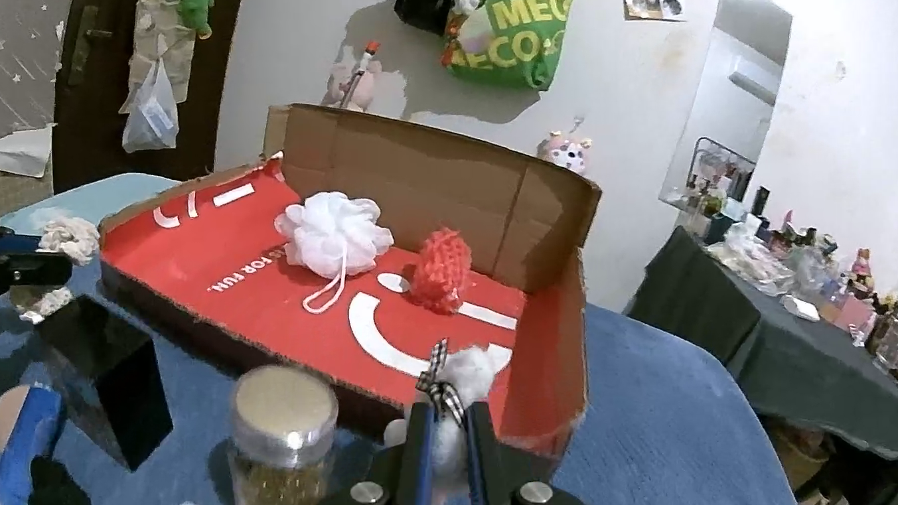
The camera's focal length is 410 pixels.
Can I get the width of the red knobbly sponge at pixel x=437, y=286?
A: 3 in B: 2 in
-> B: 2 in
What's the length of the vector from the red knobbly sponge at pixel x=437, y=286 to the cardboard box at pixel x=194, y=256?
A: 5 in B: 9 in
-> B: 9 in
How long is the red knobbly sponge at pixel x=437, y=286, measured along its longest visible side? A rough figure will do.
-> 3 in
